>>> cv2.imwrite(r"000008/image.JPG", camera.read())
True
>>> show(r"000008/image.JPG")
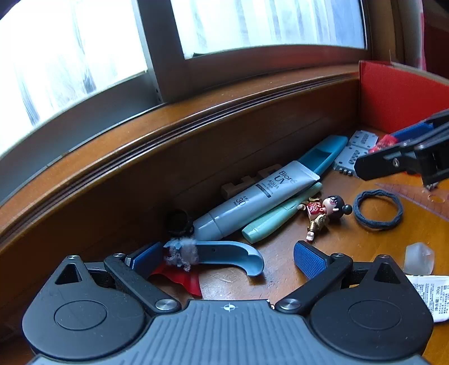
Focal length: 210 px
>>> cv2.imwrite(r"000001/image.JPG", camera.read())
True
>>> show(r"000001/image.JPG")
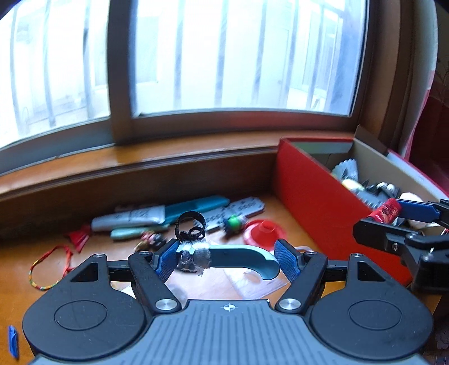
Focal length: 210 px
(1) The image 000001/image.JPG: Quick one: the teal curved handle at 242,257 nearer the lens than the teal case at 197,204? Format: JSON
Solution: {"value": true}
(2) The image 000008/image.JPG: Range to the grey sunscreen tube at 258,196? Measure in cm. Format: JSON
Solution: {"value_cm": 18.4}
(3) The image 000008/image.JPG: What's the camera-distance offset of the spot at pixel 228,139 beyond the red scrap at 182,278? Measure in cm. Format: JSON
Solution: {"value_cm": 3.1}
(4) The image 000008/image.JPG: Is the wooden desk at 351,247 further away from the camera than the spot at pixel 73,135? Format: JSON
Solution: {"value": false}
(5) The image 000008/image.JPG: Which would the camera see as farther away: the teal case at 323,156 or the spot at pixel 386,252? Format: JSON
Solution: {"value": "teal case at 323,156"}
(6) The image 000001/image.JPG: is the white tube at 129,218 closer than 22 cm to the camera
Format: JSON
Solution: {"value": false}
